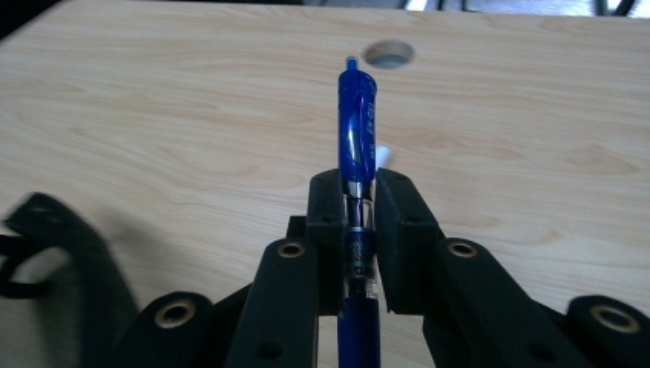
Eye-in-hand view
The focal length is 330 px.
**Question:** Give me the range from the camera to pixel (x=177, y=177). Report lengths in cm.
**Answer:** approximately 27.2 cm

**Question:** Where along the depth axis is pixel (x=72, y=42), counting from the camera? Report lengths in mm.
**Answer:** approximately 451 mm

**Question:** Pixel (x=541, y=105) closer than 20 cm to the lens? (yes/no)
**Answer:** no

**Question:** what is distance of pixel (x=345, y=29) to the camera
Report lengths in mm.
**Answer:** approximately 365 mm

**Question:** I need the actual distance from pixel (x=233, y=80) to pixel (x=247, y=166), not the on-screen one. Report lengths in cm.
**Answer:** approximately 12.1 cm

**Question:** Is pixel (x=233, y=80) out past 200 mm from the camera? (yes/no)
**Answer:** yes

